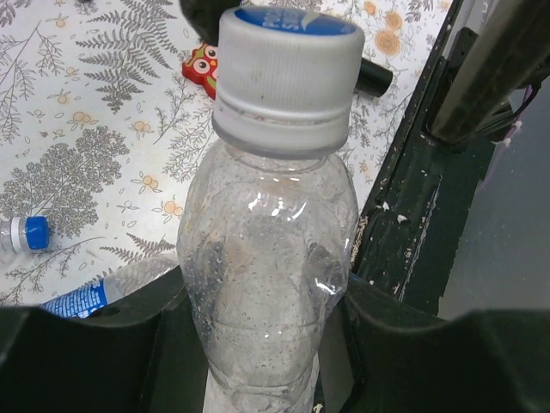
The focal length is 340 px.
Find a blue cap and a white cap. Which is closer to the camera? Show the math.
Blue cap: pixel (37, 230), depth ≈ 29.3 cm
White cap: pixel (289, 62), depth ≈ 5.9 cm
Compare the depths: 5.9 < 29.3
Answer: white cap
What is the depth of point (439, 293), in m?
0.42
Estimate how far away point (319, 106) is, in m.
0.07
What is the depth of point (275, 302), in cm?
8.1
